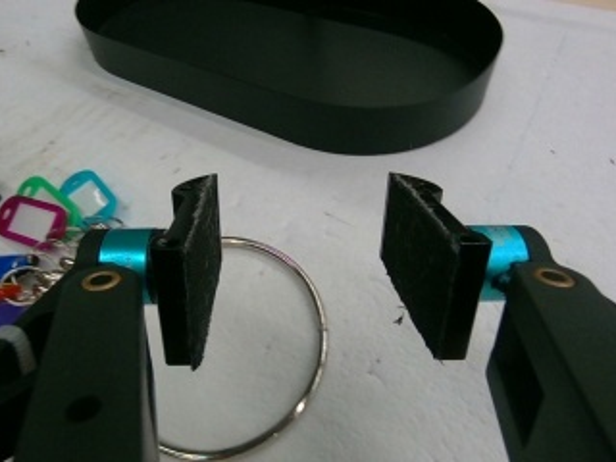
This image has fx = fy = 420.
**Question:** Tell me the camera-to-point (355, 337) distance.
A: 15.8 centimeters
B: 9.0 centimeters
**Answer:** A

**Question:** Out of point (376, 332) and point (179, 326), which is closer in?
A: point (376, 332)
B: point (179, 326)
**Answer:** B

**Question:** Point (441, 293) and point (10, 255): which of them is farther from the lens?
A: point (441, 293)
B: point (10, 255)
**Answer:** B

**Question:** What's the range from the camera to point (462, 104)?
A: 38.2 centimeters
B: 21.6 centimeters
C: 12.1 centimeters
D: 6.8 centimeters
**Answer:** B

